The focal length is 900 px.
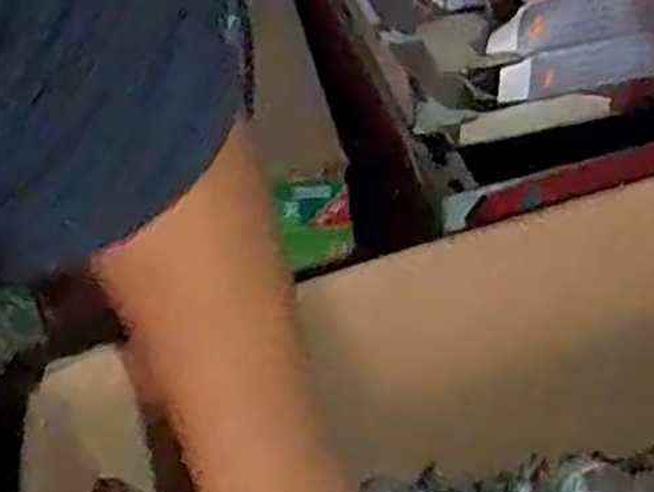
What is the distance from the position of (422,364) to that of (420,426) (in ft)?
0.120

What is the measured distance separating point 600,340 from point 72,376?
28.5cm

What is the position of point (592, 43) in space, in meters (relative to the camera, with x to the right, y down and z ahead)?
(0.142, -0.109, 0.466)

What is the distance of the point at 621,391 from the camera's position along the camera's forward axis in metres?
0.504

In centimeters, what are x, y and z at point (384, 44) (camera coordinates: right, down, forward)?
(3.3, -11.6, 51.1)

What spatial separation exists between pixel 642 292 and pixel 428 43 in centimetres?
18.0

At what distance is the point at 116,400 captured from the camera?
1.228 ft

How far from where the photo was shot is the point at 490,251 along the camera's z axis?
50.6 cm

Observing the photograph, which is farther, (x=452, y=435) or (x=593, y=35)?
(x=452, y=435)

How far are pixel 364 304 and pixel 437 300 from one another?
0.043 metres

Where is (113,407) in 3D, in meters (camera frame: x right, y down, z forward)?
(-0.083, 0.063, 0.373)

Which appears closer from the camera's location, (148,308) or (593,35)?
(148,308)

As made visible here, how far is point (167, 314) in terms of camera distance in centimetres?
32.3

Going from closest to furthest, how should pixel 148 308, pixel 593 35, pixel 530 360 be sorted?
pixel 148 308
pixel 593 35
pixel 530 360

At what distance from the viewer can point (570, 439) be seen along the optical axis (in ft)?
1.706

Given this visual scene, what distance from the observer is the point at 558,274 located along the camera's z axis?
0.497 meters

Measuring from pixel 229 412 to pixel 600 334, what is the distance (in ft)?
0.832

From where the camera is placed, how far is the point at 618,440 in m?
0.507

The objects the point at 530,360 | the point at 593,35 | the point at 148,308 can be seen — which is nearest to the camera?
the point at 148,308

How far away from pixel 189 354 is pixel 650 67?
0.310m

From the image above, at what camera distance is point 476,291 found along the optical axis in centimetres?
51.9

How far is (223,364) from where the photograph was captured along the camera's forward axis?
325mm

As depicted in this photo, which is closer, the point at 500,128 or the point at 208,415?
the point at 208,415
